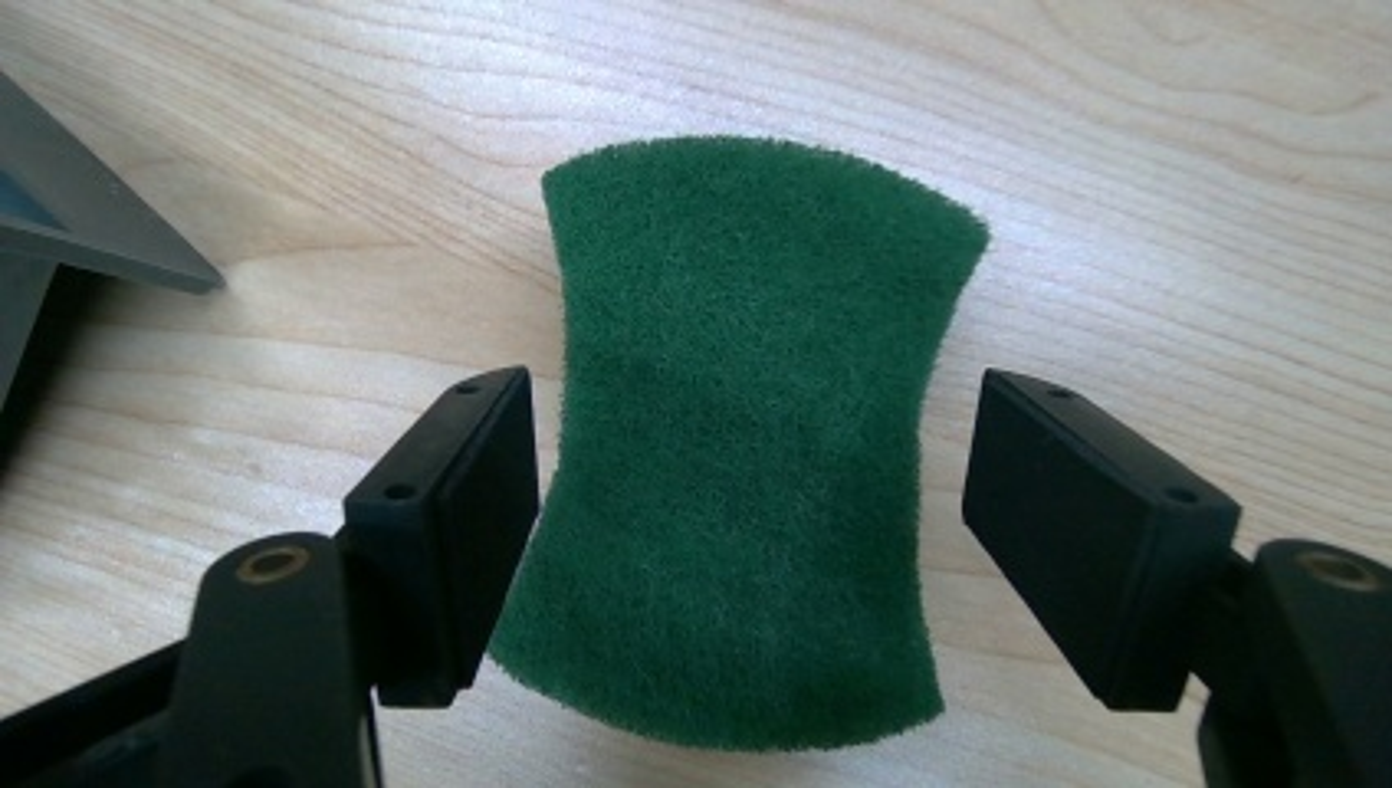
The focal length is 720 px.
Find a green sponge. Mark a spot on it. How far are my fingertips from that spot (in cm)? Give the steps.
Where the fingertips would meet: at (751, 435), depth ≈ 11.2 cm
Green sponge: at (714, 615), depth ≈ 11.5 cm
Forward = object depth - fingertip depth = 11.5 - 11.2 = 0.3 cm
Right of the fingertips ≈ -0.6 cm
Down from the fingertips ≈ 2.9 cm
Straight-line distance = √(forward² + right² + down²) = √(0.3² + (-0.6)² + 2.9²) = 3.0 cm
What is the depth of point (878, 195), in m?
0.119
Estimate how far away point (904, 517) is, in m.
0.117
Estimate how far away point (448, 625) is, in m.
0.071
